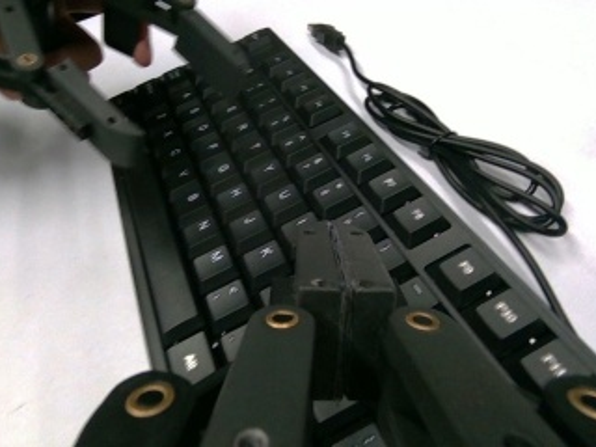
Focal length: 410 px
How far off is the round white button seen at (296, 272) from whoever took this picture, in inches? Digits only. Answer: No round white button visible.
How far apart, point to point, are the surface at (54, 341) and the keys seen at (267, 187), in inches? Digits only. Answer: 4.6
